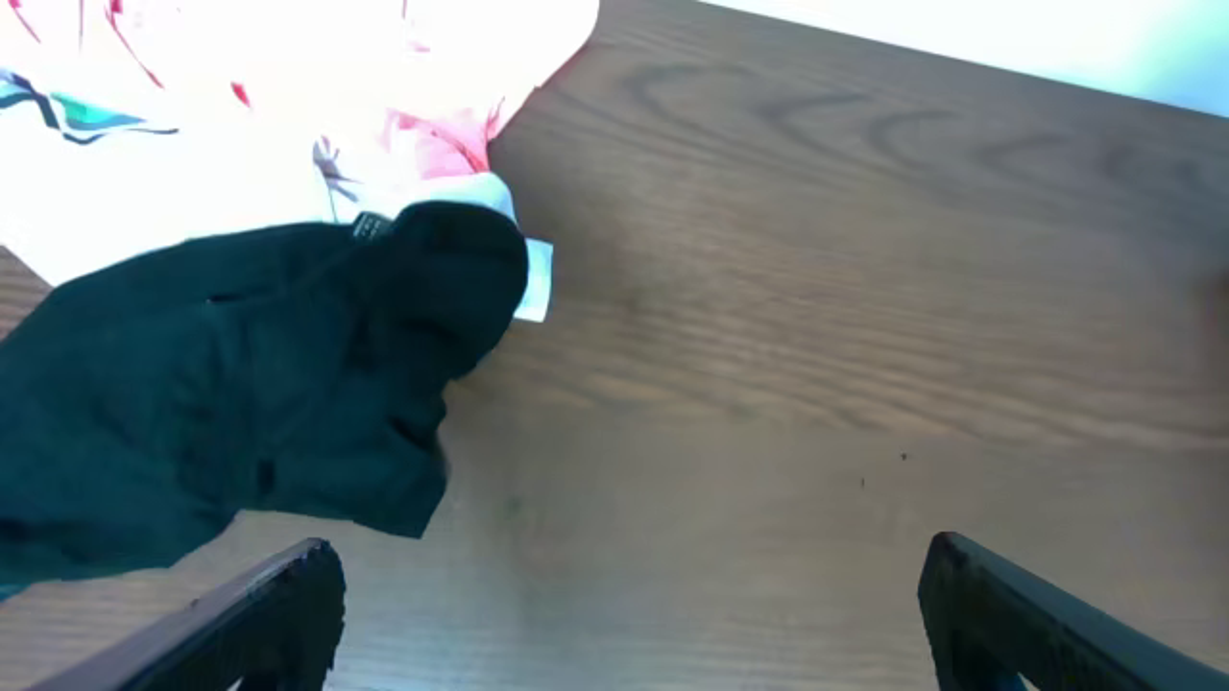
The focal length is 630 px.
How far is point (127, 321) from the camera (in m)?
0.291
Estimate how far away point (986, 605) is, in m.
0.077
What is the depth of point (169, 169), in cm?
34.9
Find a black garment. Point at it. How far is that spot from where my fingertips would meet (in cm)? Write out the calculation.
Where the fingertips would meet: pixel (612, 566), depth ≈ 9.5 cm
Black garment: pixel (227, 373), depth ≈ 29.9 cm
Forward = object depth - fingertip depth = 29.9 - 9.5 = 20.4 cm
Right of the fingertips ≈ -18.8 cm
Down from the fingertips ≈ -2.1 cm
Straight-line distance = sqrt(forward^2 + right^2 + down^2) = sqrt(20.4^2 + (-18.8)^2 + (-2.1)^2) = 27.8 cm
